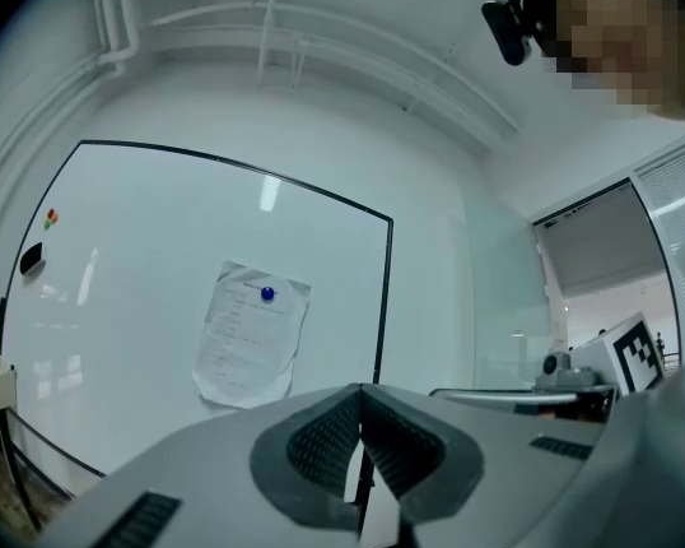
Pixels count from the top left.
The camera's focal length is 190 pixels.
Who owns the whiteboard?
The photo doesn't show who owns it, so I can't tell.

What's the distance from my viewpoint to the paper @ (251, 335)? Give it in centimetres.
Around 38.0 cm

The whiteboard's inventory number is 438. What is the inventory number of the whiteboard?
438

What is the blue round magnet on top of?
The sheet of paper

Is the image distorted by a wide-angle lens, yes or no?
Yes

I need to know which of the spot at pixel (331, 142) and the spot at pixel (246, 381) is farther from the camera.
The spot at pixel (331, 142)

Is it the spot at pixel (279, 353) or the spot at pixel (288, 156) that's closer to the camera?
The spot at pixel (279, 353)

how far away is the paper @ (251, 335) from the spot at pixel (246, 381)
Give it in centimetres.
Around 9.8 cm

